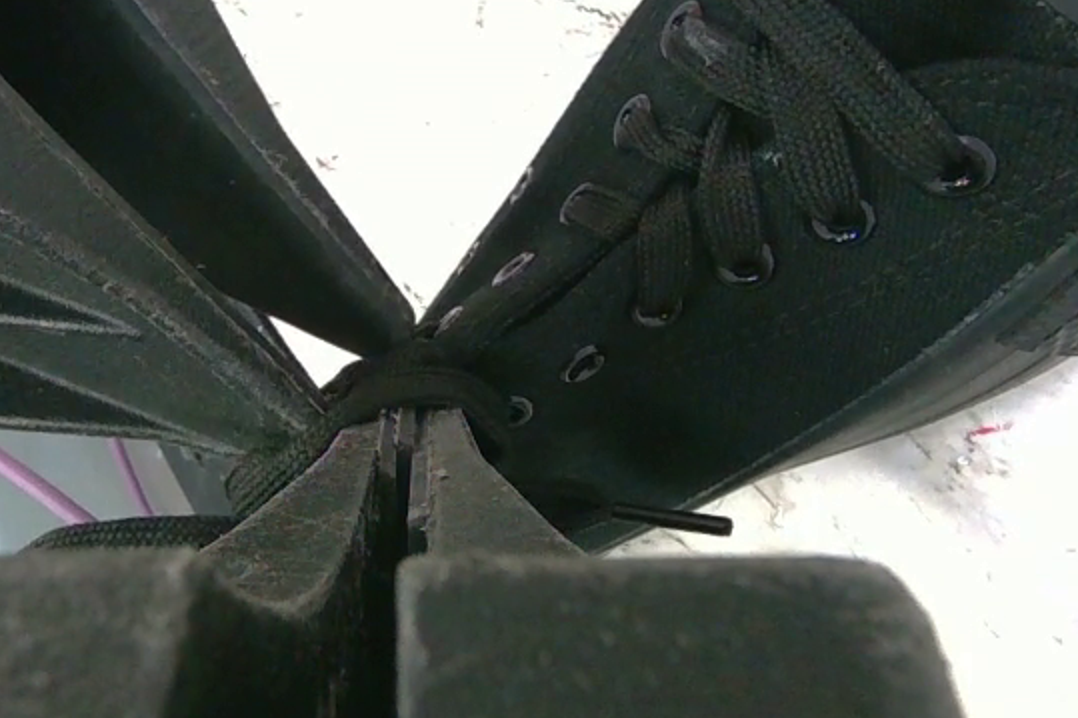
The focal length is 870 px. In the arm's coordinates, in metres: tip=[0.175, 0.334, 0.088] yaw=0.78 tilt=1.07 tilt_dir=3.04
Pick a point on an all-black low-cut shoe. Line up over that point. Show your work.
All-black low-cut shoe: at (919, 147)
Spot straight below the gripper: (679, 344)
Error right in the picture: about 0.067 m
Error up in the picture: about 0.042 m
Picture right, in the arm's axes = (cos(yaw), sin(yaw)) = (cos(0.78), sin(0.78)) = (0.711, 0.703)
Picture up, in the arm's axes = (-sin(yaw), cos(yaw)) = (-0.703, 0.711)
Move = error right * picture right + error up * picture up = 0.067 * (0.711, 0.703) + 0.042 * (-0.703, 0.711) = (0.018, 0.077) m
Target = tip + move = (0.175, 0.334) + (0.018, 0.077) = (0.193, 0.411) m
Distance to move = sqrt(0.018^2 + 0.077^2) = 0.079 m
Lined up to begin with (within 0.02 m)? 0.079 >= 0.02, so no
